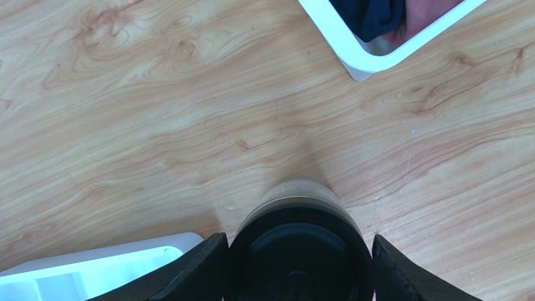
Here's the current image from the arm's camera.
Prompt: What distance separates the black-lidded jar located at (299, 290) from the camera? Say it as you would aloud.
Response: Five inches.

